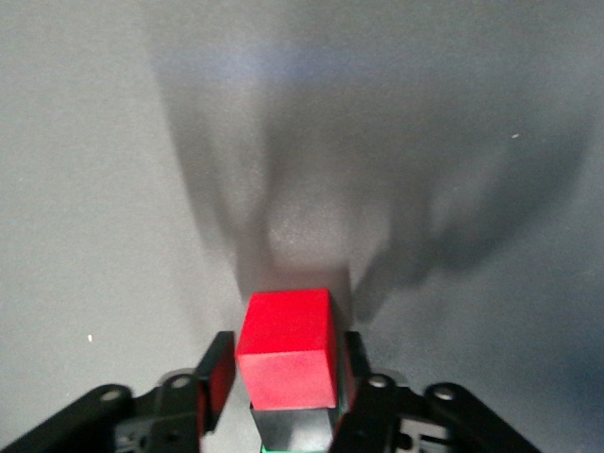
Nearer to camera: pixel [80, 234], or pixel [188, 56]? Answer in JSON.
=> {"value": "pixel [188, 56]"}
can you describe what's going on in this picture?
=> a black two-fingered gripper reaches in from the bottom of the frame, with a bright red block between its fingers. below the block there's a grey piece with a bit of green at its lower edge. the rest is a plain grey surface with soft, dark shadows across it.
How long would a straight line from pixel [80, 234] to the point at pixel [293, 430] be? Report lengths in centimeters. Roughly is fine. Answer in JSON.
=> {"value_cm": 12}
depth from camera for the point at pixel [293, 430]
Report lengths in centimeters. Roughly is fine. Answer in JSON.
=> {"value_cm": 16}
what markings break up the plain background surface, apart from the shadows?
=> a couple of tiny pale specks and a faint bluish streak
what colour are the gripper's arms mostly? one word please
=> black
quick q: pixel [387, 400] farther from cam than the red cube at pixel [287, 351]? Answer in JSON.
=> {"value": false}
